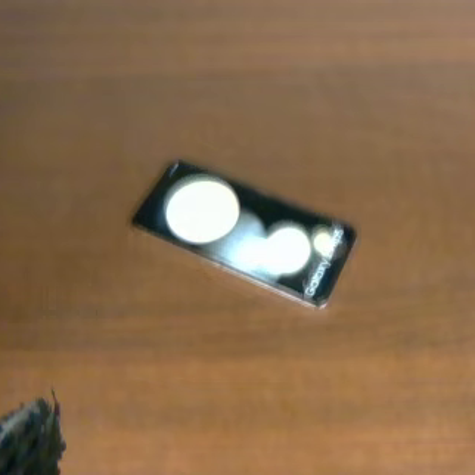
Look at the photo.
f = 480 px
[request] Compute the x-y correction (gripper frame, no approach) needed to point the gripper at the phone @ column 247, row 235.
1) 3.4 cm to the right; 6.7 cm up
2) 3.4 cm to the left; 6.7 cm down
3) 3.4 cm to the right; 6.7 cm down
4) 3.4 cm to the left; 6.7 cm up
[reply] 2
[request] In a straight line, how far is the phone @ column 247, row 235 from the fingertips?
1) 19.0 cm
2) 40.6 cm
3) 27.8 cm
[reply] 3
